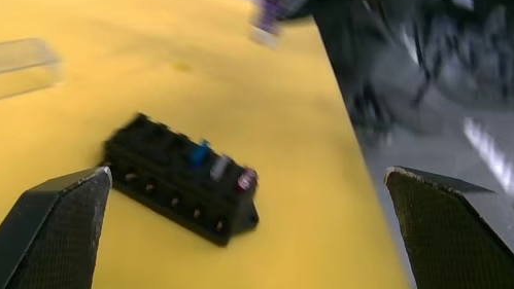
Seen from the camera, the fuse box lies at a depth of 22.1 cm.
The fuse box is roughly 4.9 cm across.
Measured end to end, the fuse box is approximately 9.8 cm.
